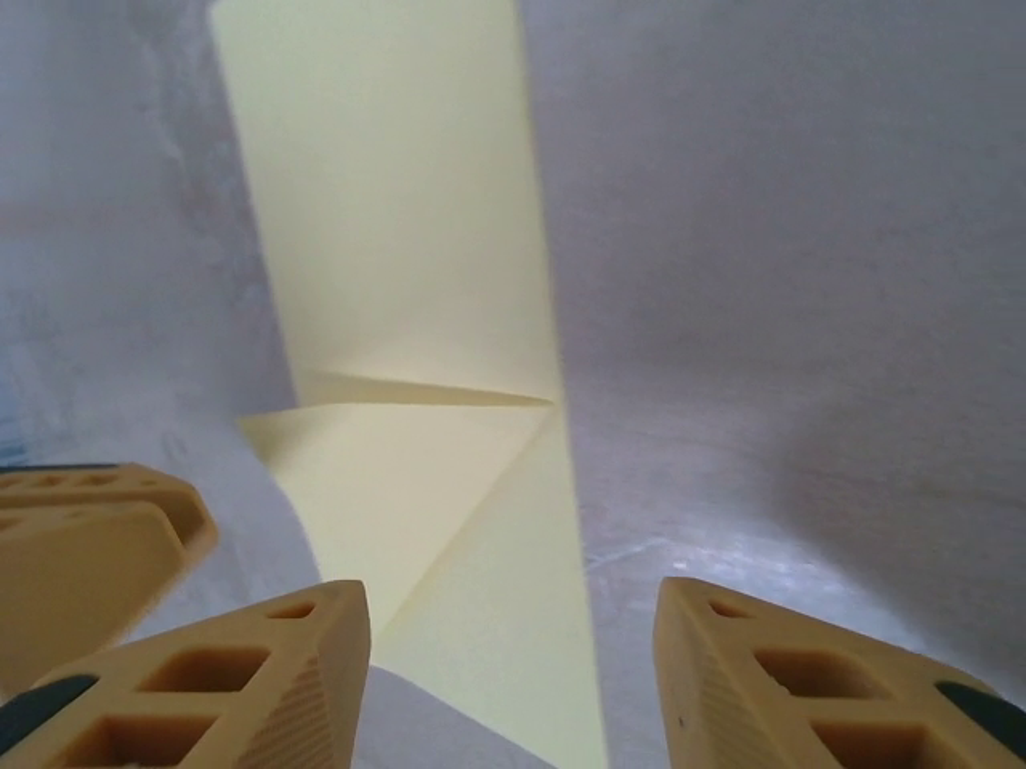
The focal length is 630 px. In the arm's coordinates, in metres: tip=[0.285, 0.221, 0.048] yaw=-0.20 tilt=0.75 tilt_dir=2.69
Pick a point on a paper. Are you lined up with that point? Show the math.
Paper: pixel (419, 460)
Spot straight below the gripper: (642, 519)
Gap right in the image ≈ -0.065 m
Gap up in the image ≈ -0.007 m (measured parallel to the ground, though from here the point appears above the landing spot)
Image right, in the arm's axes = (cos(yaw), sin(yaw)) = (cos(-0.20), sin(-0.20)) = (0.980, -0.199)
Image up, in the arm's axes = (-sin(yaw), cos(yaw)) = (0.199, 0.980)
Move = gap right × image right + gap up × image up = -0.065 × (0.980, -0.199) + (-0.007) × (0.199, 0.980) = (-0.065, 0.006) m
New position = tip + move = (0.285, 0.221) + (-0.065, 0.006) = (0.220, 0.227) m
Distance to move = √((-0.065)² + 0.006²) = 0.065 m
Lined up (within 0.02 m)? 0.065 ≥ 0.02, so no
